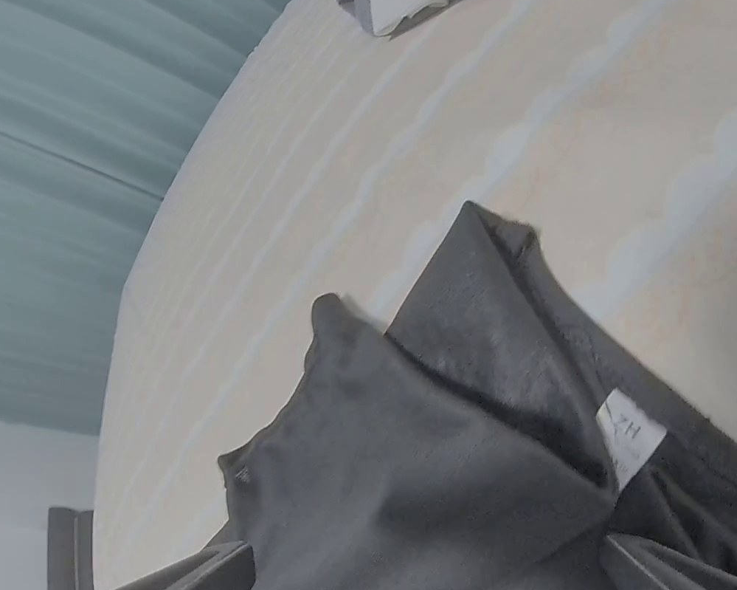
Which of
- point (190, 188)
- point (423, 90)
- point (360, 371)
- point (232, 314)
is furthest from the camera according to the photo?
point (190, 188)

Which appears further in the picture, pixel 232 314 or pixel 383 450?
pixel 232 314

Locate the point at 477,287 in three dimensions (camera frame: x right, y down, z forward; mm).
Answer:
(40, -3, 136)

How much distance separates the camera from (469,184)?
0.169 meters

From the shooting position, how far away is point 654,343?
91 millimetres

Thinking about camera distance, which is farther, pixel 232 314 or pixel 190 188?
pixel 190 188

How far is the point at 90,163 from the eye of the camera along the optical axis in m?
1.231

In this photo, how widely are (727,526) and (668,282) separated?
0.229ft

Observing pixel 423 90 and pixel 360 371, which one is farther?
pixel 423 90

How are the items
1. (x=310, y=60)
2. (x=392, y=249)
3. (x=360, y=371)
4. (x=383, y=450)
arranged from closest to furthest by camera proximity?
(x=383, y=450)
(x=360, y=371)
(x=392, y=249)
(x=310, y=60)

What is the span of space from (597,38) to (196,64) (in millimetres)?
1407

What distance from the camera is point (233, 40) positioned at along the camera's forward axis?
3.838ft

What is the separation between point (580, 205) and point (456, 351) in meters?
0.070

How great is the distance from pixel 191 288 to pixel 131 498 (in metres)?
0.314

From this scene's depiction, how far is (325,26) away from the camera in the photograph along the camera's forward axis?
1.566ft

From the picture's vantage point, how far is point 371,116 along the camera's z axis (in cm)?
26.4

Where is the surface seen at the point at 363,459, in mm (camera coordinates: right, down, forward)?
(-3, 66, 145)

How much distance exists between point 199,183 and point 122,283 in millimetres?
1173

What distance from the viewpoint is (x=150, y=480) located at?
0.397 metres

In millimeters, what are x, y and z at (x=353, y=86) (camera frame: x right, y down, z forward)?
(-15, -175, 309)

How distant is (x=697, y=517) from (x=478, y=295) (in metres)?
0.098

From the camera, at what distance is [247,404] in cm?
25.3

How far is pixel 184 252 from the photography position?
1.903 ft
